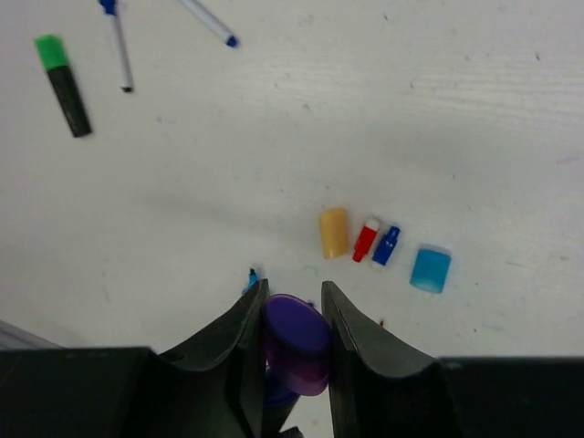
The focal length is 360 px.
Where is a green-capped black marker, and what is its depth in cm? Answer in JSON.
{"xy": [49, 46], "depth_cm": 37.3}
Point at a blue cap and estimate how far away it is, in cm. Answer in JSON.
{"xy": [388, 242], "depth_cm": 29.6}
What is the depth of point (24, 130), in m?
0.434
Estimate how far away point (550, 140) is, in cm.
24.7
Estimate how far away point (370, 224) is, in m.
0.298
